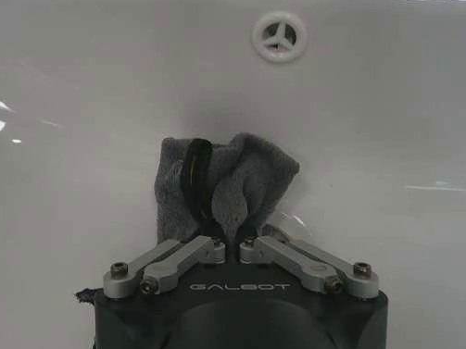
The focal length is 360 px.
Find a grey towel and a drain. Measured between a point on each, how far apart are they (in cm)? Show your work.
Grey towel: pixel (270, 169), depth ~ 19.4 cm
Drain: pixel (279, 35), depth ~ 17.9 cm
Difference in the image plane ~ 6.9 cm
Depth difference = 19.4 - 17.9 = 1.5 cm
Straight-line distance = sqrt(difference in the image plane**2 + depth difference**2) = sqrt(6.9**2 + 1.5**2) = 7.1 cm
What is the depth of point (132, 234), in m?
0.234
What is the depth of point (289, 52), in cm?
18.4
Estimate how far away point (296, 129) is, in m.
0.208
